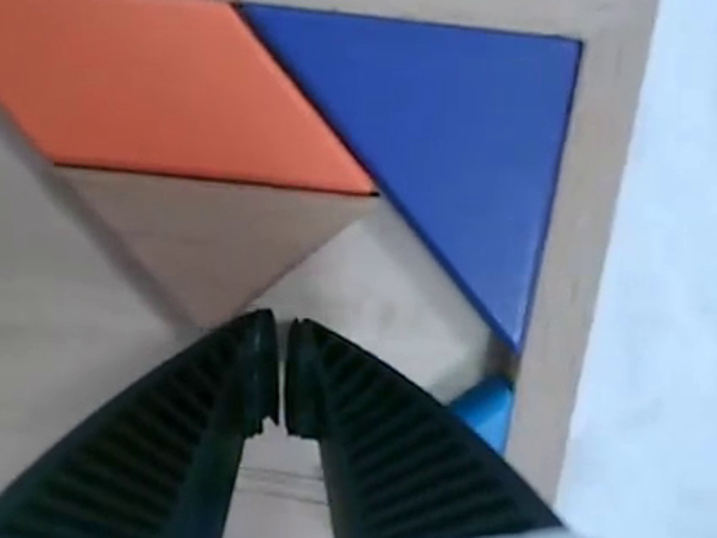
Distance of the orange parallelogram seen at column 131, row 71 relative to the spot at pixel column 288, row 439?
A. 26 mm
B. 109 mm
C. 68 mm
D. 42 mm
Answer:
C
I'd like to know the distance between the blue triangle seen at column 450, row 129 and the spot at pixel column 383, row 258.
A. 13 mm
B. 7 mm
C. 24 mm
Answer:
C
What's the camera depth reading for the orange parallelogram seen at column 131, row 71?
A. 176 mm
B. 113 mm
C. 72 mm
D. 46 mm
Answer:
B
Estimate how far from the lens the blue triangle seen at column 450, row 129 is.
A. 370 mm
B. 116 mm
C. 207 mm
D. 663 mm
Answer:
B
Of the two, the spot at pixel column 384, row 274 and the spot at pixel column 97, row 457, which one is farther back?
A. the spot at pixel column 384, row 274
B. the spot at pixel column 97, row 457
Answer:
A
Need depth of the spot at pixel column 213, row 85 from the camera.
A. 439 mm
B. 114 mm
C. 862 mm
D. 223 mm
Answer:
B
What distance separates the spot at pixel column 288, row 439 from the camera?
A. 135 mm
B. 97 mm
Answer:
A
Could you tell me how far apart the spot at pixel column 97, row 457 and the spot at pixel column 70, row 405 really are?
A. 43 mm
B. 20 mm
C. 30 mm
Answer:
A
